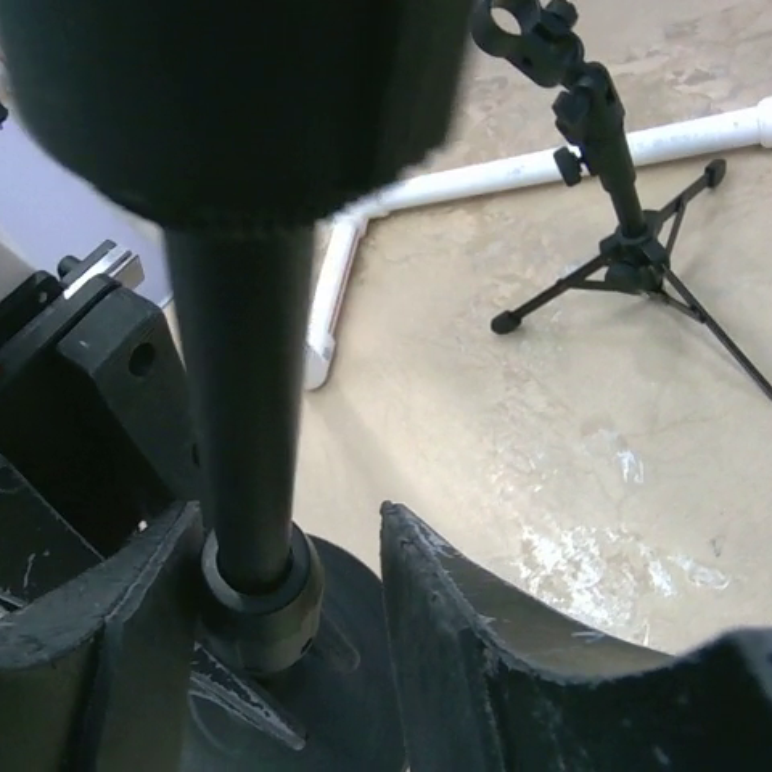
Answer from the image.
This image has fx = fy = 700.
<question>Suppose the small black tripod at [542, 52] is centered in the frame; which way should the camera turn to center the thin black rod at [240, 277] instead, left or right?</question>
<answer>left</answer>
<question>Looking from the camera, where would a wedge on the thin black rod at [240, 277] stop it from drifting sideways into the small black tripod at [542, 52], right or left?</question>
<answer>right</answer>
